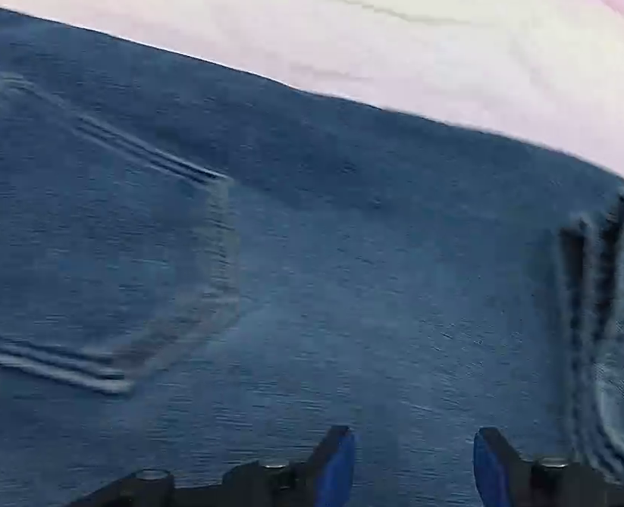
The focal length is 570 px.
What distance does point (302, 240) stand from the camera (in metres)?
0.232

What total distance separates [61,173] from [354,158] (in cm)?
13.3

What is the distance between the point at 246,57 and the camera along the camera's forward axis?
28.1 cm

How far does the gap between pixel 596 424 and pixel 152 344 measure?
6.89 inches

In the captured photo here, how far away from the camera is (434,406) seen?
0.197 metres

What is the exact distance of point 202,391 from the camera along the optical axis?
186 mm

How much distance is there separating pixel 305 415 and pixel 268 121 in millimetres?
139

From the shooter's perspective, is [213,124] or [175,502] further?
[213,124]

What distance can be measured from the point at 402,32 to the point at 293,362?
0.231 m

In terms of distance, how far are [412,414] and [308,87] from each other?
17.2cm

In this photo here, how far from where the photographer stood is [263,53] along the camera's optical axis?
0.285 m

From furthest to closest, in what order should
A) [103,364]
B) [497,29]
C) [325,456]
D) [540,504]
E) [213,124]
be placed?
1. [497,29]
2. [213,124]
3. [103,364]
4. [325,456]
5. [540,504]

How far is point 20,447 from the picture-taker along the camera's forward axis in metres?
0.162

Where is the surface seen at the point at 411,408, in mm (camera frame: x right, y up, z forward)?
(35, -56, 195)

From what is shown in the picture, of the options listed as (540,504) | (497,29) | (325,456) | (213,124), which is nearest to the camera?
(540,504)

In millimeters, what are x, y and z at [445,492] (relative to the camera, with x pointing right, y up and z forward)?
(45, -84, 180)

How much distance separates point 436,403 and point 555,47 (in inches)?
12.28

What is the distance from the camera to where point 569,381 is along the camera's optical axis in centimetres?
21.1

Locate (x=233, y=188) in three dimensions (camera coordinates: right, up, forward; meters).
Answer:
(-0.034, 0.028, 0.240)

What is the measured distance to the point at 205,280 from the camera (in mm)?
212

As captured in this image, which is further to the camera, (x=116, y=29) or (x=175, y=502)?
(x=116, y=29)

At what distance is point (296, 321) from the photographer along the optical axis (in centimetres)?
20.8
